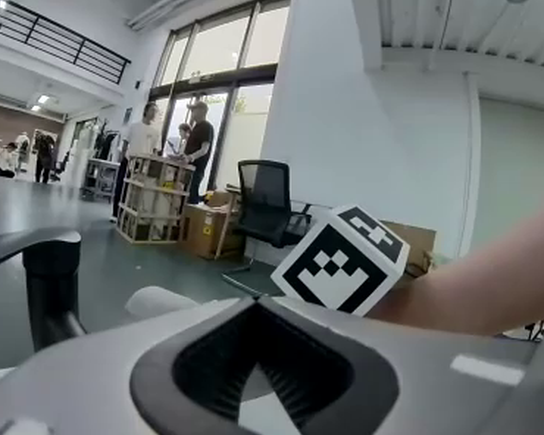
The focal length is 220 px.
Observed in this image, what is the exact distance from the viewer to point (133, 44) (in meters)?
3.984

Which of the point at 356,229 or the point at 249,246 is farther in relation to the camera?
the point at 249,246

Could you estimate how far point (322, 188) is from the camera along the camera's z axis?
2.361 m

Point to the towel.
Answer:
(160, 302)

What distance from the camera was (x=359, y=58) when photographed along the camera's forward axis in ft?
6.987

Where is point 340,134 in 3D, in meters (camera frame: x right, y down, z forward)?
(0.758, -0.892, 2.271)

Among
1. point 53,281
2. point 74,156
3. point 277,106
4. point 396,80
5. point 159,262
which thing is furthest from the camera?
point 74,156

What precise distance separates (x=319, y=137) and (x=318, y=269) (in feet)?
8.038

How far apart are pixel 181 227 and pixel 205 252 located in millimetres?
431

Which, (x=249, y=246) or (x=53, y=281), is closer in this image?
(x=53, y=281)

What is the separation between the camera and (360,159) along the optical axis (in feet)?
7.203

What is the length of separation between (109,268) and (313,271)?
5.418 ft

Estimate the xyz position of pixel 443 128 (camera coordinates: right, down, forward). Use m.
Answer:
(1.751, -0.841, 1.848)

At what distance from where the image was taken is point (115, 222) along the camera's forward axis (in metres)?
2.367

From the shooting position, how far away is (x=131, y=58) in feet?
13.465

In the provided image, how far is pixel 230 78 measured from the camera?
10.283 feet

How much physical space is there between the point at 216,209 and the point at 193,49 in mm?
3887

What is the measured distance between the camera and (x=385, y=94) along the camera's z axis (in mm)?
2053
